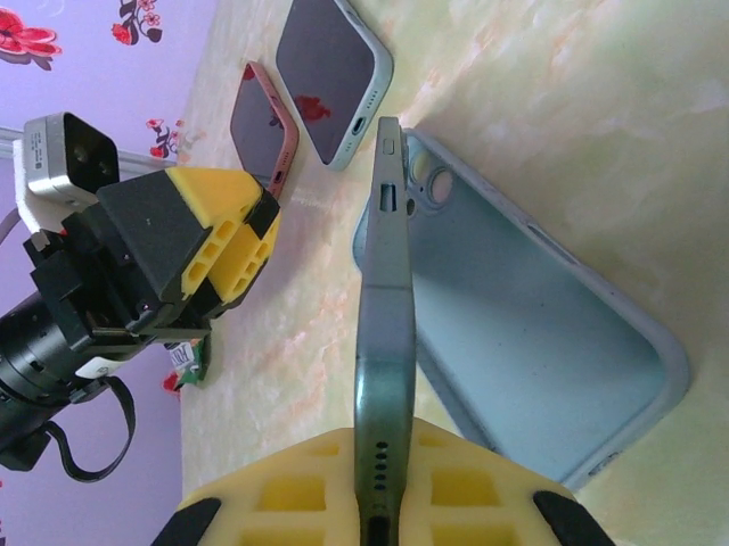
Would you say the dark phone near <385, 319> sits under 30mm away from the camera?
No

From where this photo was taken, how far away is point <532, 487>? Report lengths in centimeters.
~6cm

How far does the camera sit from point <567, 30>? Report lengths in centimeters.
~14cm

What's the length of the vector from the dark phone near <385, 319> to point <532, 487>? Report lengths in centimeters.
~3cm

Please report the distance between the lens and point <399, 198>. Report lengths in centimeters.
~9cm

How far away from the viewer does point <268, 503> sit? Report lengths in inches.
~3in

